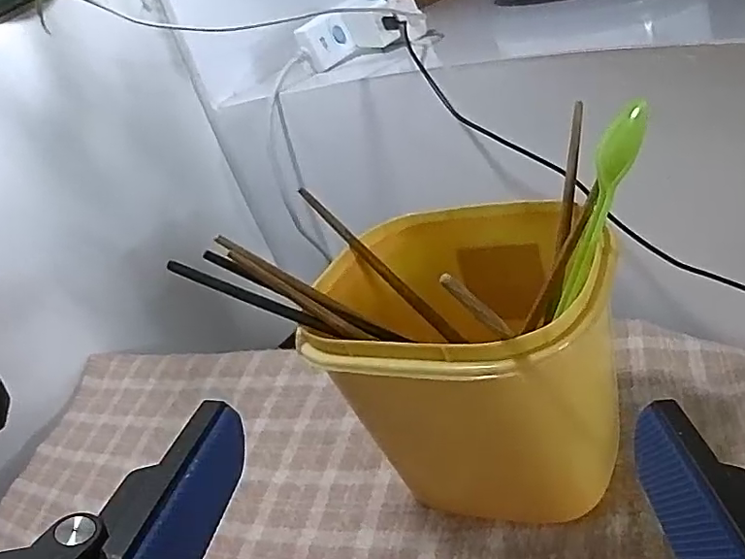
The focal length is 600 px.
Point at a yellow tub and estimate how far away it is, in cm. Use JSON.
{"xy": [502, 428], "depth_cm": 24.1}
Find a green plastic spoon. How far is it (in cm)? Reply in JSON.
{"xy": [621, 144], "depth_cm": 21.9}
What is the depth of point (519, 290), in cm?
32.9
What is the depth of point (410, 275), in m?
0.335
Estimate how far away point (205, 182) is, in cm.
66.2
